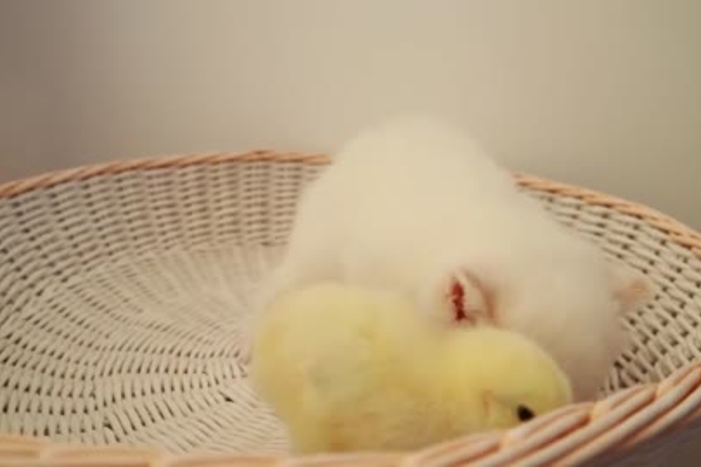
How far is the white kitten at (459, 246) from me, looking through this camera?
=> ~361mm
